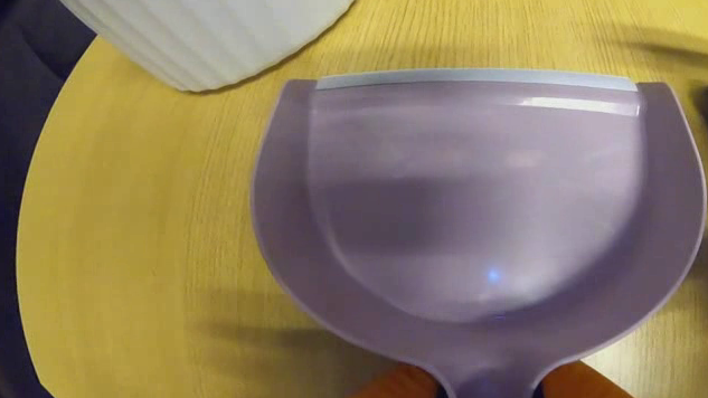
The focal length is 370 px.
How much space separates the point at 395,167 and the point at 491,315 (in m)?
0.08

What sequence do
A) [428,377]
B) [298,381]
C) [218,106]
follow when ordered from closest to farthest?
[428,377], [298,381], [218,106]

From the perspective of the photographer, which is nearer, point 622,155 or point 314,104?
point 622,155

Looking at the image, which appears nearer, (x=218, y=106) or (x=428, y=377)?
(x=428, y=377)

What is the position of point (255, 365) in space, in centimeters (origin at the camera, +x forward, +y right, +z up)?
(15.7, -5.6, -8.8)

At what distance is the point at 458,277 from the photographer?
13.9 cm

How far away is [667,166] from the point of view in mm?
111

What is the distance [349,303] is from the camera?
0.450 ft

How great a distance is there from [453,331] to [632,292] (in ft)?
0.24

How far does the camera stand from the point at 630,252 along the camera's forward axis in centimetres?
11.3

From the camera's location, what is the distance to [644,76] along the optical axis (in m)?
0.14

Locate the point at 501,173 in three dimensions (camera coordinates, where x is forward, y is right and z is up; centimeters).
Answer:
(14.3, 6.3, 1.3)

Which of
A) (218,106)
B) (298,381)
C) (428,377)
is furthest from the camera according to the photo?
(218,106)

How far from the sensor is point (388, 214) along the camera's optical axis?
0.15 meters

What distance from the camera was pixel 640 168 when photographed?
0.12 metres

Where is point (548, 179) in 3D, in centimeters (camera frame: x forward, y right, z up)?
(13.6, 8.2, 1.1)

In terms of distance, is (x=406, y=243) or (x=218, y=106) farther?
(x=218, y=106)

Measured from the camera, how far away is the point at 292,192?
0.16 metres

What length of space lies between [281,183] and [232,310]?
0.249ft

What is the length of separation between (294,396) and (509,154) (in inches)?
6.40

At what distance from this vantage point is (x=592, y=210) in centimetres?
12.7

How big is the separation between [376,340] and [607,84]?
16.7 cm

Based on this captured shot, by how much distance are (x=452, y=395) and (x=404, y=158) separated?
4.38 inches
